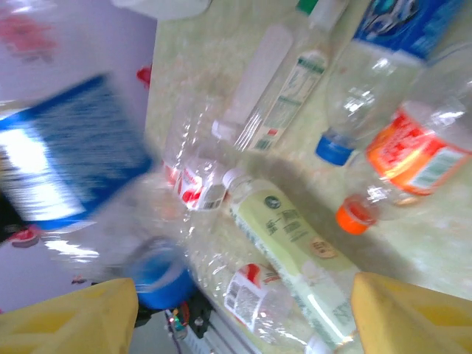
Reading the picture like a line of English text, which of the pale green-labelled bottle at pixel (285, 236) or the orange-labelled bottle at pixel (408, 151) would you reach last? The orange-labelled bottle.
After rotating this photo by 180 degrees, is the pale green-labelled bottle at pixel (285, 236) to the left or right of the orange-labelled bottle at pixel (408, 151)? Right.
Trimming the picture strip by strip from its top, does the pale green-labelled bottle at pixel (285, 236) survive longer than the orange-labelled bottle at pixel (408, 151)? Yes.
